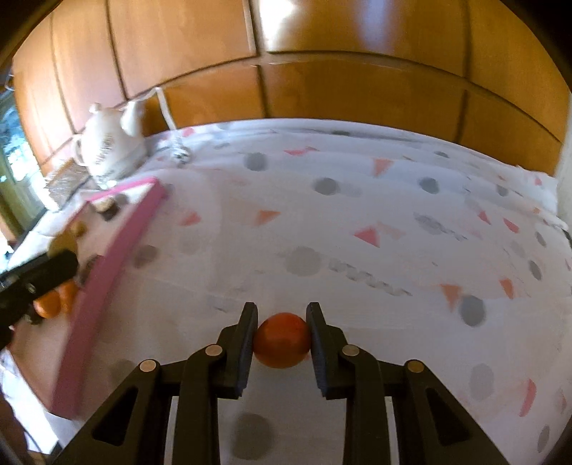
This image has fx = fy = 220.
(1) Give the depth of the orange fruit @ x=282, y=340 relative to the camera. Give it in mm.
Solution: Around 96 mm.
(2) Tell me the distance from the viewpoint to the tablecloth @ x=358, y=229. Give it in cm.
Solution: Around 20.0 cm.
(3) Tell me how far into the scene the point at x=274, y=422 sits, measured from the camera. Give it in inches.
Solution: Around 3.8 in.
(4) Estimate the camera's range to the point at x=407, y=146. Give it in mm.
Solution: Around 305 mm.
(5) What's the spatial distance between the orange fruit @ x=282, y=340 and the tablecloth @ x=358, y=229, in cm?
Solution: Around 14.0 cm.
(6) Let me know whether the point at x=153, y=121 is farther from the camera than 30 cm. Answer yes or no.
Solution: Yes.
